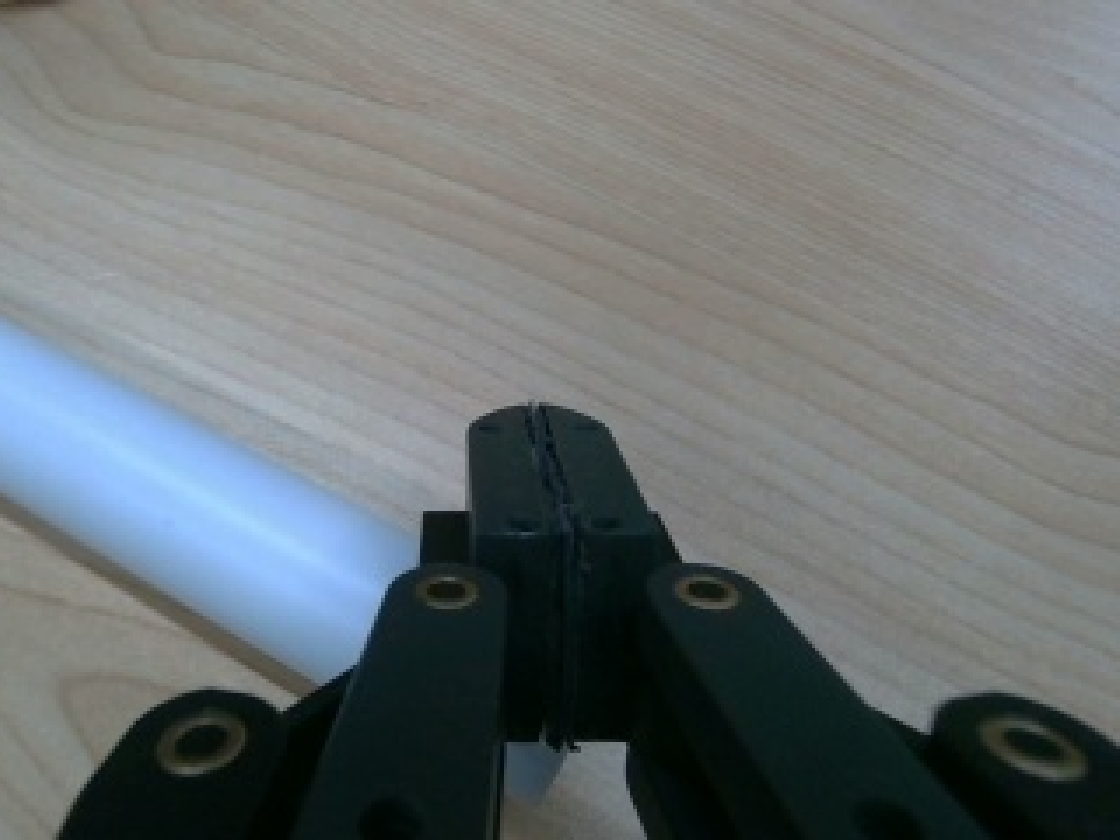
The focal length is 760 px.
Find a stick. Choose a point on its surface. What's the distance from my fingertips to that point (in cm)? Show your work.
Where the fingertips would meet: pixel (527, 463), depth ≈ 11.2 cm
Stick: pixel (82, 467), depth ≈ 12.3 cm
Forward = object depth - fingertip depth = 12.3 - 11.2 = 1.1 cm
Right of the fingertips ≈ -7.1 cm
Down from the fingertips ≈ 0.1 cm
Total distance = √(forward² + right² + down²) = √(1.1² + (-7.1)² + 0.1²) = 7.2 cm
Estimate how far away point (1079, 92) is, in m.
0.180
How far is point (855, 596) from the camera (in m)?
0.127
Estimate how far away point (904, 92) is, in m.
0.179
